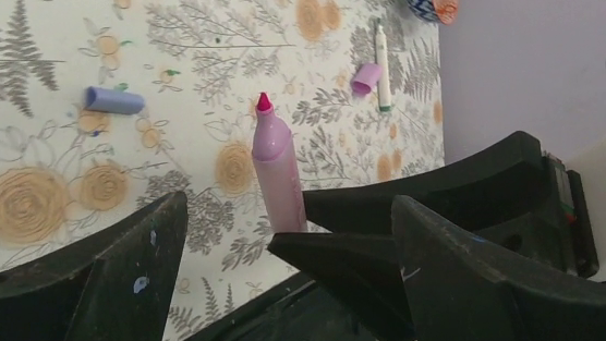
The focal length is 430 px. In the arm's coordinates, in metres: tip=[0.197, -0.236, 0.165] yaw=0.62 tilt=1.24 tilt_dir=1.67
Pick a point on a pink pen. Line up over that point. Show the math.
Pink pen: pixel (277, 175)
Spot straight below the gripper: (73, 196)
Offset right in the image ≈ 0.023 m
Offset up in the image ≈ 0.010 m
Image right, in the arm's axes = (cos(yaw), sin(yaw)) = (cos(0.62), sin(0.62)) = (0.814, 0.581)
Image up, in the arm's axes = (-sin(yaw), cos(yaw)) = (-0.581, 0.814)
Move = offset right × image right + offset up × image up = 0.023 × (0.814, 0.581) + 0.010 × (-0.581, 0.814) = (0.013, 0.022) m
Target = tip + move = (0.197, -0.236) + (0.013, 0.022) = (0.210, -0.214) m
Distance to move = √(0.013² + 0.022²) = 0.026 m
Lined up to begin with (within 0.02 m)? 0.026 ≥ 0.02, so no
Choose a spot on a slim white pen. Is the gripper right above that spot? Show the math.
Slim white pen: pixel (383, 67)
Spot straight below the gripper: (73, 196)
Offset right in the image ≈ 0.350 m
Offset up in the image ≈ 0.152 m
Image right, in the arm's axes = (cos(yaw), sin(yaw)) = (cos(0.62), sin(0.62)) = (0.814, 0.581)
Image up, in the arm's axes = (-sin(yaw), cos(yaw)) = (-0.581, 0.814)
Move = offset right × image right + offset up × image up = 0.350 × (0.814, 0.581) + 0.152 × (-0.581, 0.814) = (0.197, 0.327) m
Target = tip + move = (0.197, -0.236) + (0.197, 0.327) = (0.394, 0.091) m
Distance to move = √(0.197² + 0.327²) = 0.382 m
Lined up (within 0.02 m)? 0.382 ≥ 0.02, so no
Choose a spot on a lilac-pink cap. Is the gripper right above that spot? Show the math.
Lilac-pink cap: pixel (365, 80)
Spot straight below the gripper: (73, 196)
Offset right in the image ≈ 0.303 m
Offset up in the image ≈ 0.125 m
Image right, in the arm's axes = (cos(yaw), sin(yaw)) = (cos(0.62), sin(0.62)) = (0.814, 0.581)
Image up, in the arm's axes = (-sin(yaw), cos(yaw)) = (-0.581, 0.814)
Move = offset right × image right + offset up × image up = 0.303 × (0.814, 0.581) + 0.125 × (-0.581, 0.814) = (0.174, 0.278) m
Target = tip + move = (0.197, -0.236) + (0.174, 0.278) = (0.371, 0.042) m
Distance to move = √(0.174² + 0.278²) = 0.328 m
Lined up (within 0.02 m)? 0.328 ≥ 0.02, so no
